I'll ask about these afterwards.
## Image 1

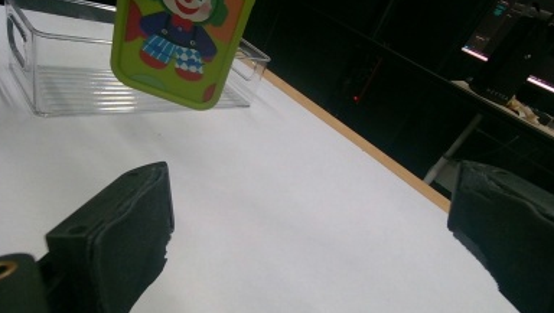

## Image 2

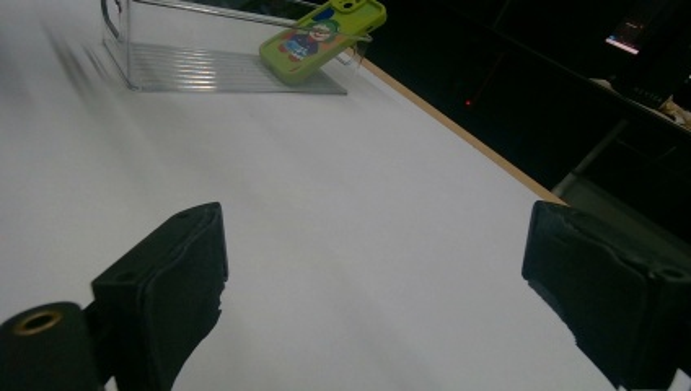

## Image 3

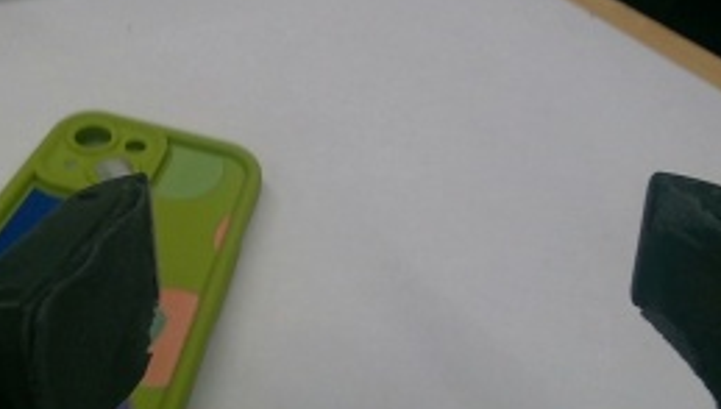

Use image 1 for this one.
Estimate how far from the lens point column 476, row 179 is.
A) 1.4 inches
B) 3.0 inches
B
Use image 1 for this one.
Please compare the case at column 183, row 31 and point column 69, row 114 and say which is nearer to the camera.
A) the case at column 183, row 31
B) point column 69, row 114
A
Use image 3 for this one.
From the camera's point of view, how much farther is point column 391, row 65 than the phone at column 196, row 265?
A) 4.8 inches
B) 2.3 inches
A
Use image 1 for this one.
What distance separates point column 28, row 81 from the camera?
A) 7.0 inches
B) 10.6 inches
B
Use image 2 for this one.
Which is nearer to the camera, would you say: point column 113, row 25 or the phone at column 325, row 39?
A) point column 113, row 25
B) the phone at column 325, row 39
A
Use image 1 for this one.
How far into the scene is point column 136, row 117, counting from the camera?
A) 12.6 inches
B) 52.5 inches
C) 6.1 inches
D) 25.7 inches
A
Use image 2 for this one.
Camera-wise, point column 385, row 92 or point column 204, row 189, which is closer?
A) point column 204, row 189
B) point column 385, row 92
A
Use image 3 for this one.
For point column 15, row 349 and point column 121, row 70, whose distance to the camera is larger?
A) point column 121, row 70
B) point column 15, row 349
A
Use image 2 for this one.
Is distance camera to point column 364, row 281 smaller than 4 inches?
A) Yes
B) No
B
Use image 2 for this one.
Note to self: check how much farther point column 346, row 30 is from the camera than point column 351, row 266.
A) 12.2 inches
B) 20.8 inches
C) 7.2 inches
C
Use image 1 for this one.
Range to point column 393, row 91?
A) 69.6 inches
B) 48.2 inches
A
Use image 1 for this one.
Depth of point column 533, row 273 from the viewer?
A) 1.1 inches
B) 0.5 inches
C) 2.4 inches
C
